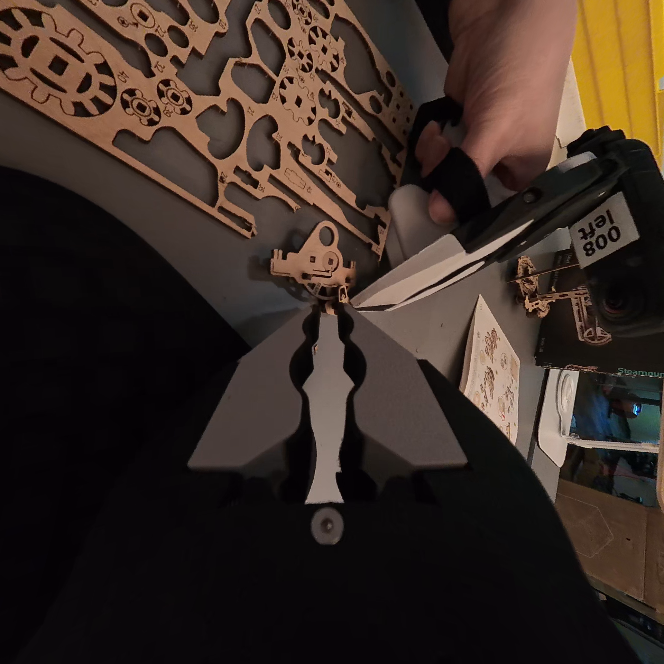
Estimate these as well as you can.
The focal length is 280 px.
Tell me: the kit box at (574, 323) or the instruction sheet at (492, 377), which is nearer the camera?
The instruction sheet is closest.
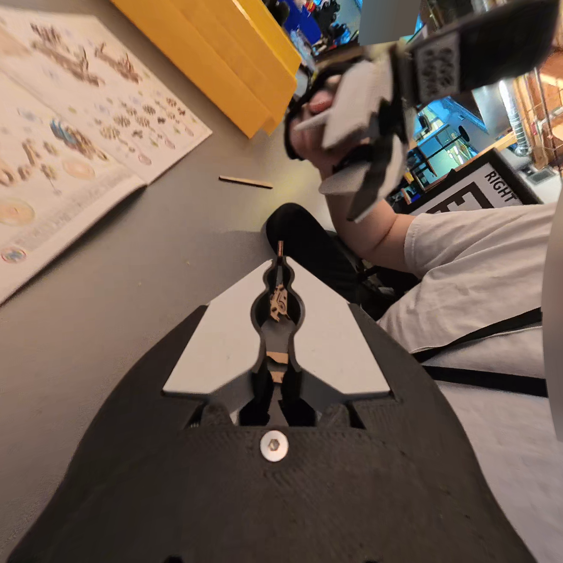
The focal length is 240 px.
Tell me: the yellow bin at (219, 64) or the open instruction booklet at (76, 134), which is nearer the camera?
The open instruction booklet is closest.
